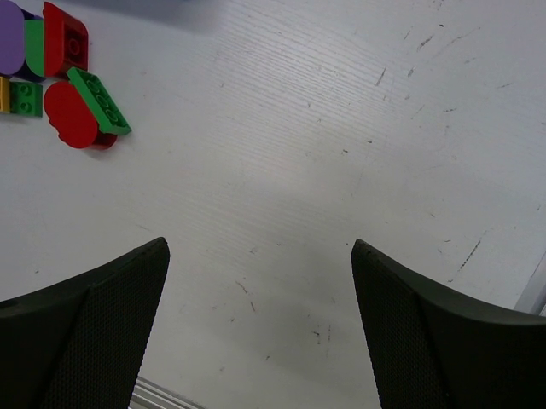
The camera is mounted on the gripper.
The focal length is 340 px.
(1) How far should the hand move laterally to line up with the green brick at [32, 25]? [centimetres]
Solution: 21 centimetres left
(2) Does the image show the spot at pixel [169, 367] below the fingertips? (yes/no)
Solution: Yes
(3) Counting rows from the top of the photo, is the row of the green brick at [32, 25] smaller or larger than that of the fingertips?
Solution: Smaller
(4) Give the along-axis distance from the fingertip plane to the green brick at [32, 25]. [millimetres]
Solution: 227 millimetres
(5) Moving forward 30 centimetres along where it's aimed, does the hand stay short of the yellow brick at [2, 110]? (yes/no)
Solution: No
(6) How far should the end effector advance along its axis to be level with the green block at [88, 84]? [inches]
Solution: 8 inches
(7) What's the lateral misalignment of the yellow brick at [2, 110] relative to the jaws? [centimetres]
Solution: 25 centimetres left
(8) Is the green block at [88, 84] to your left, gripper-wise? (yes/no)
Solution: Yes
